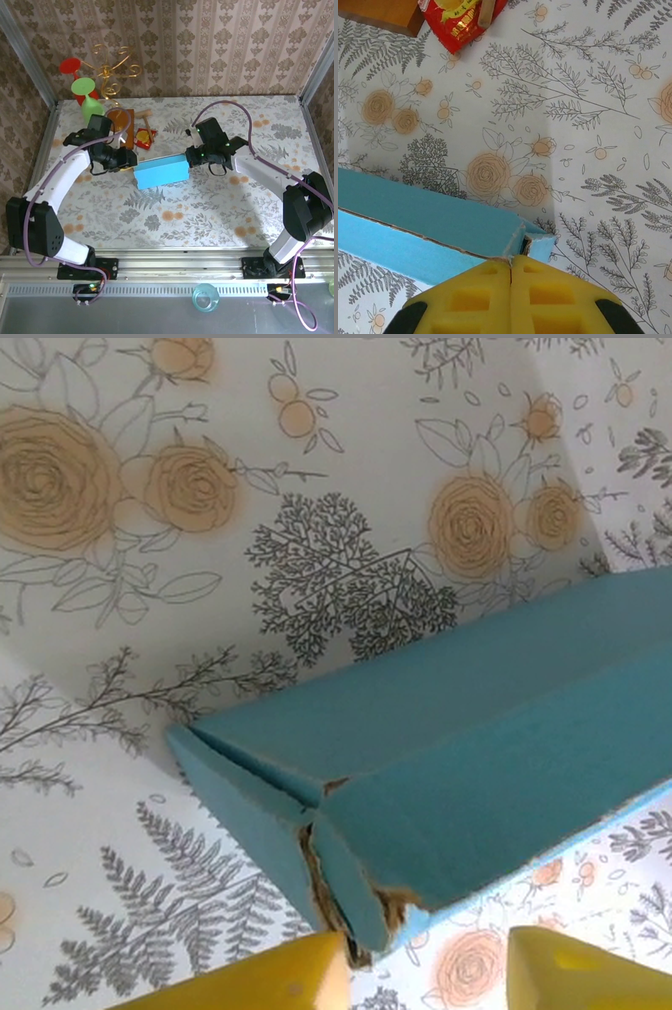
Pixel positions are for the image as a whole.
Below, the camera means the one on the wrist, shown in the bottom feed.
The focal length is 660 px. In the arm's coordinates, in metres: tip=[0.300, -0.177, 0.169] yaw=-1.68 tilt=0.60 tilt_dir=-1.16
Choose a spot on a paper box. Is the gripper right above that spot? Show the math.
Paper box: at (581, 704)
Spot straight below the gripper: (369, 911)
Offset right in the image ~ 0.054 m
Offset up in the image ~ 0.029 m
Image right, in the arm's axes = (cos(yaw), sin(yaw)) = (cos(-1.68), sin(-1.68)) = (-0.109, -0.994)
Image up, in the arm's axes = (-sin(yaw), cos(yaw)) = (0.994, -0.109)
Move = offset right * image right + offset up * image up = 0.054 * (-0.109, -0.994) + 0.029 * (0.994, -0.109) = (0.023, -0.057) m
New position = tip + move = (0.300, -0.177) + (0.023, -0.057) = (0.323, -0.234) m
Length of the move = sqrt(0.023**2 + (-0.057)**2) = 0.061 m
Lined up (within 0.02 m)? 0.061 >= 0.02, so no
